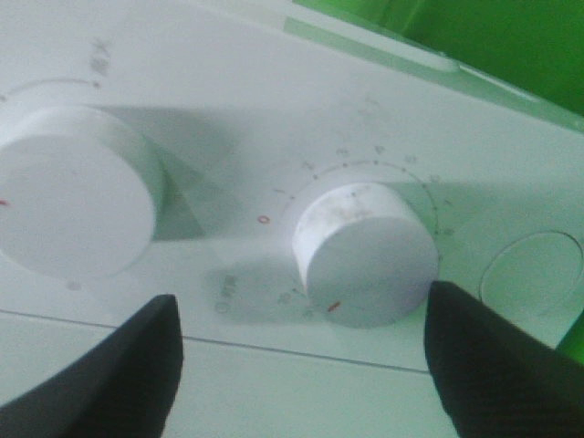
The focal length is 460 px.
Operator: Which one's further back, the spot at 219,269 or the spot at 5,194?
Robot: The spot at 219,269.
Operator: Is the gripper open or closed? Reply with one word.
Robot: Open
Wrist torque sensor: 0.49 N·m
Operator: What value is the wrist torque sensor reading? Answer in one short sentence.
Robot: The wrist torque sensor reads 0.49 N·m.
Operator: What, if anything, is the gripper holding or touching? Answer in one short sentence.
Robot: The gripper doesn't appear to be holding anything, though its right finger is close to a white knob.
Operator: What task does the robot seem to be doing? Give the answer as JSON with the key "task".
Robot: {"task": "reaching for a white knob on a control panel, probably to turn it"}
